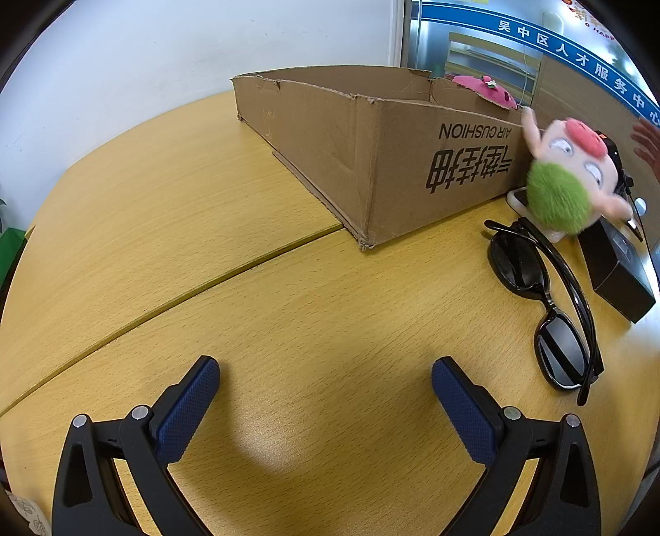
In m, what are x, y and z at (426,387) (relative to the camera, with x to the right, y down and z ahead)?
(0.048, 0.049, 0.108)

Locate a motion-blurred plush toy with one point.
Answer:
[571, 182]

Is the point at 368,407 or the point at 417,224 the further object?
the point at 417,224

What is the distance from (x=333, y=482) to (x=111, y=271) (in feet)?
0.70

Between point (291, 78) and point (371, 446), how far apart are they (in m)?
0.46

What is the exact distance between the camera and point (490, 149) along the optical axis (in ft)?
0.43

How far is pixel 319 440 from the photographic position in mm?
95

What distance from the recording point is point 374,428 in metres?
0.10

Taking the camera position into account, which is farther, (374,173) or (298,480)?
(374,173)

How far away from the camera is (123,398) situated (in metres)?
0.10

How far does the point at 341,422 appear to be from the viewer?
100 mm

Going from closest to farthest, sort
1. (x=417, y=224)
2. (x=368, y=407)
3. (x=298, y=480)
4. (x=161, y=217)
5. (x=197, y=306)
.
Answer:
(x=298, y=480), (x=368, y=407), (x=197, y=306), (x=417, y=224), (x=161, y=217)

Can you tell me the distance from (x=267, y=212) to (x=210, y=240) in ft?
0.16

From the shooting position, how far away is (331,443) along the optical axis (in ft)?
0.31

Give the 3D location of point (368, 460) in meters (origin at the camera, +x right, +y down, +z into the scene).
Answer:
(0.018, 0.075, 0.089)

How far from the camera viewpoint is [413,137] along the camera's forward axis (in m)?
0.10

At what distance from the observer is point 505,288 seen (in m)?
0.14

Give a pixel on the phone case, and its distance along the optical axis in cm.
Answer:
(519,197), 18.7 cm

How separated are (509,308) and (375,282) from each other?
92 mm
